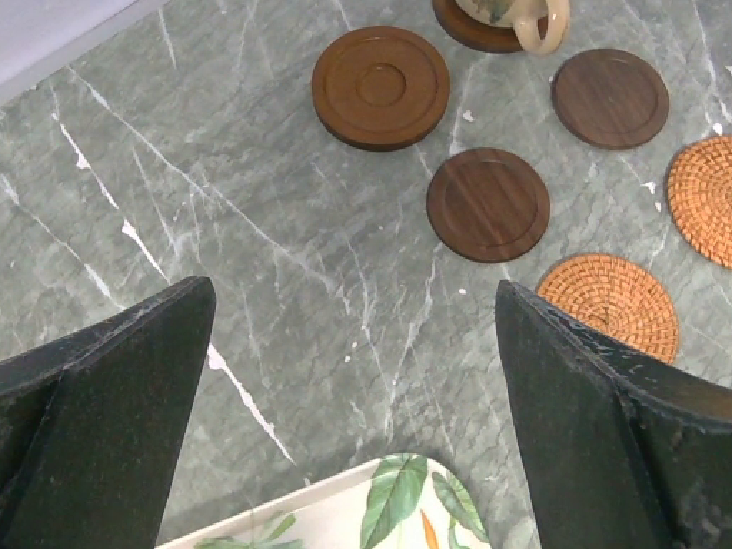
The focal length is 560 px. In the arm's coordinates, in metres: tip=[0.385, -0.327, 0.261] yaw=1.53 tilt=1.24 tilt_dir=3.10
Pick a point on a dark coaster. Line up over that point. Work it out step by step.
Dark coaster: pixel (379, 87)
Spot straight below the gripper: (385, 386)
Error right in the picture ~ -0.004 m
Error up in the picture ~ 0.228 m
Picture right, in the arm's axes = (cos(yaw), sin(yaw)) = (cos(1.53), sin(1.53)) = (0.041, 0.999)
Picture up, in the arm's axes = (-sin(yaw), cos(yaw)) = (-0.999, 0.041)
Move = error right * picture right + error up * picture up = -0.004 * (0.041, 0.999) + 0.228 * (-0.999, 0.041) = (-0.228, 0.005) m
Target = tip + move = (0.385, -0.327) + (-0.228, 0.005) = (0.157, -0.322) m
Distance to move = sqrt((-0.228)**2 + 0.005**2) = 0.228 m
Already lined up (within 0.02 m)? 0.228 >= 0.02, so no
